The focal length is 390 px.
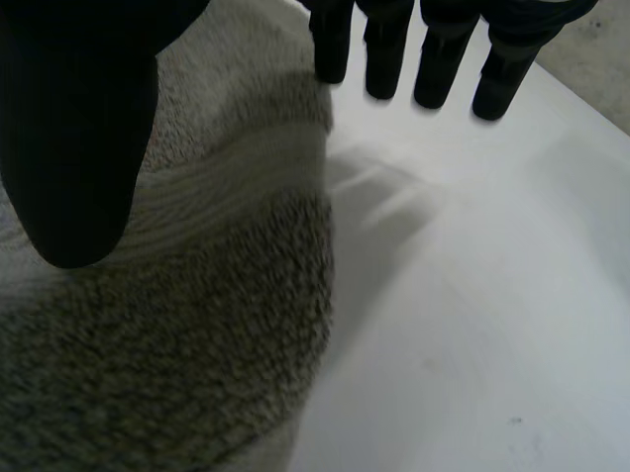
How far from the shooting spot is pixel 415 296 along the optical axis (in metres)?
0.181

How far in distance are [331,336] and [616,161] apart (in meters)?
0.455

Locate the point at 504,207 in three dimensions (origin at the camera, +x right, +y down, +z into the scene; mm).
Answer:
(128, -19, 264)

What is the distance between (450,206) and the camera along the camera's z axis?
23.8 centimetres

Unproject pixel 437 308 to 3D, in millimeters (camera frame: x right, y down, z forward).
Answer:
(57, 34, 182)

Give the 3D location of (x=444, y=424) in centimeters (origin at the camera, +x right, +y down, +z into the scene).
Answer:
(4.9, 7.2, 14.8)

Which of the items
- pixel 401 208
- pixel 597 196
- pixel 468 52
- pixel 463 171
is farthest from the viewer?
pixel 468 52

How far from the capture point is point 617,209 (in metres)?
0.347

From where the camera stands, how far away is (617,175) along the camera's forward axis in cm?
40.6

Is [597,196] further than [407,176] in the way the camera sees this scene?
Yes

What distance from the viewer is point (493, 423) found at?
0.157m

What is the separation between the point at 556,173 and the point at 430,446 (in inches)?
11.39

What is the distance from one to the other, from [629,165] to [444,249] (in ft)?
1.293

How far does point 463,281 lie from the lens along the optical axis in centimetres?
20.1

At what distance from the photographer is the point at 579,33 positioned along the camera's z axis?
1.793 ft

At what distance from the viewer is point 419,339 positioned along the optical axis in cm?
16.7

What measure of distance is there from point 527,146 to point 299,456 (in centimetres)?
33.3

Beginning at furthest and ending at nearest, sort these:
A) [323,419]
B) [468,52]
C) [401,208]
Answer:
[468,52]
[401,208]
[323,419]

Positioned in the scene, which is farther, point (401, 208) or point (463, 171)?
point (463, 171)

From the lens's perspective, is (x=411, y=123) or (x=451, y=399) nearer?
(x=451, y=399)

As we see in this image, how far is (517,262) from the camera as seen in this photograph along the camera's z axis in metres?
0.232

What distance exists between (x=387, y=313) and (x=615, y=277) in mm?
204

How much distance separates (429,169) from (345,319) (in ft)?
0.452
